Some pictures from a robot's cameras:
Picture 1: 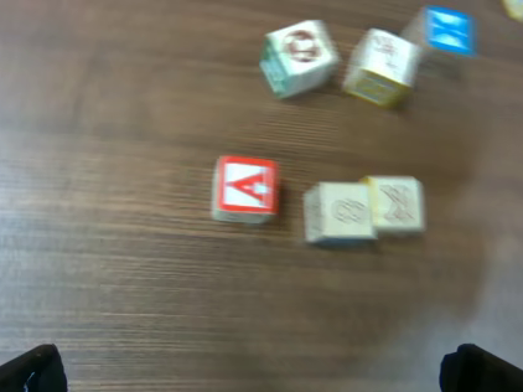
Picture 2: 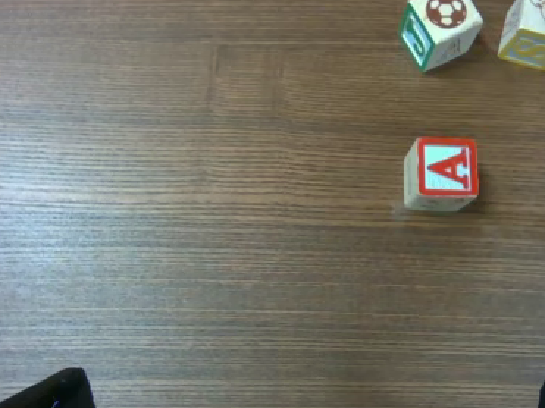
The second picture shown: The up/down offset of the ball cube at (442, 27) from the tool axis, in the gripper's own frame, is 5.6 centimetres up.
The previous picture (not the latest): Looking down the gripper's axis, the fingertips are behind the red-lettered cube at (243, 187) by 12.6 centimetres.
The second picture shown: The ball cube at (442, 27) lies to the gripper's right.
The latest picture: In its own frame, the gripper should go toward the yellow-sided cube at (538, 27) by 11.1 centimetres to the right and 5.7 centimetres up.
